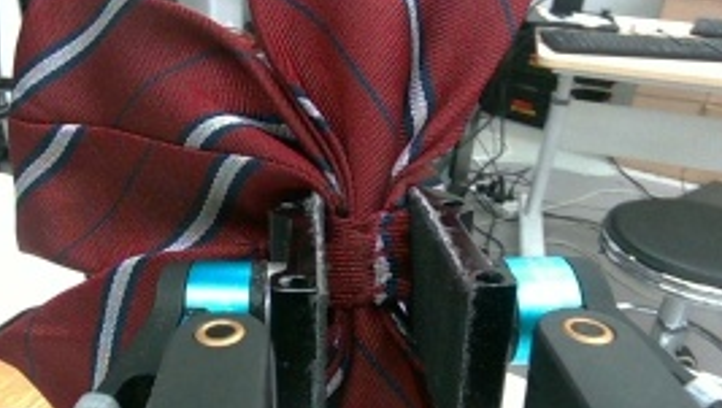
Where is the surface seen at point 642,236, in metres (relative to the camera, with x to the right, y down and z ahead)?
(0.489, 0.057, 1.076)

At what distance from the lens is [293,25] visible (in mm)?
94

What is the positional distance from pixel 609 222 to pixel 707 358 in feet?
1.74

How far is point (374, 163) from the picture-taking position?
9.4cm

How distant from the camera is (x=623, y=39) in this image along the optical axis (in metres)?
1.37

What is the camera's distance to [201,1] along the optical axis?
2694 mm

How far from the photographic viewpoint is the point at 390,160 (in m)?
0.10

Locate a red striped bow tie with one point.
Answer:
(274, 98)

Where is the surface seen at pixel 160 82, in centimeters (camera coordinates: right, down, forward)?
(-3.3, -2.0, 9.6)

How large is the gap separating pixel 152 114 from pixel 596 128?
176.1 cm

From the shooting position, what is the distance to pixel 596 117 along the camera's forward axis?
1695mm

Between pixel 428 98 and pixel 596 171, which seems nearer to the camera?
pixel 428 98

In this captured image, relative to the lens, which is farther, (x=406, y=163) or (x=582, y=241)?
(x=582, y=241)

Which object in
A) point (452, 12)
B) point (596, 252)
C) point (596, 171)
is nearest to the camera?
point (452, 12)

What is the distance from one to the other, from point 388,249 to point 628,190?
2393 mm

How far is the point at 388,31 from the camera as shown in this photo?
91mm

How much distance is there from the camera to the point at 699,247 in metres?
1.06

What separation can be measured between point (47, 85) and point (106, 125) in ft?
0.04
